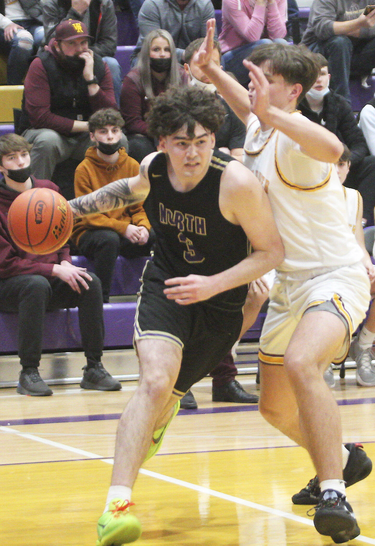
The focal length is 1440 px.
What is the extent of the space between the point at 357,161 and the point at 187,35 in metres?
2.51

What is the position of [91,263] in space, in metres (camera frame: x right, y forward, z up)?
(-0.86, 12.84, 0.08)

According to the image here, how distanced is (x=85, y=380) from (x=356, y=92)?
7.59 meters

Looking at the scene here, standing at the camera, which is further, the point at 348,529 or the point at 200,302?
the point at 200,302

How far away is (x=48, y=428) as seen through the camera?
8.68 m

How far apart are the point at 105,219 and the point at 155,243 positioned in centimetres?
651

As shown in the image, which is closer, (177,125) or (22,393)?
(177,125)

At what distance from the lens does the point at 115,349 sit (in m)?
12.6

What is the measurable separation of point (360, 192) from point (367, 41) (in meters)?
2.95

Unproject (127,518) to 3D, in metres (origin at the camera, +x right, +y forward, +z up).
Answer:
(-0.19, 4.45, -0.76)

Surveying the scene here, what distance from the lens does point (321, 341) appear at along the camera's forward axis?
197 inches

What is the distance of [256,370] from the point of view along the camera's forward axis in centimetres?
1257

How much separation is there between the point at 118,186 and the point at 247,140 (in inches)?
24.9

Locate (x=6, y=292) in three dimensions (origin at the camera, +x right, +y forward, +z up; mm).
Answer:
(-1413, 11234, -150)

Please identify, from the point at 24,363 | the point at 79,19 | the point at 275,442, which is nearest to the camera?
the point at 275,442

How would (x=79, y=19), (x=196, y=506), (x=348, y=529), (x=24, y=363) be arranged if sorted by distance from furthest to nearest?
(x=79, y=19) > (x=24, y=363) > (x=196, y=506) > (x=348, y=529)

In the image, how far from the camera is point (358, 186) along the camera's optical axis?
49.0 ft

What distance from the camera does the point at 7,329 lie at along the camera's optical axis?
11742 millimetres

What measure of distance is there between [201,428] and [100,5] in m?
7.46

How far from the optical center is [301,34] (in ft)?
60.7

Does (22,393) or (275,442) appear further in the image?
(22,393)

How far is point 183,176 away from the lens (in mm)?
5469

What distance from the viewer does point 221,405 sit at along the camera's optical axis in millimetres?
10141
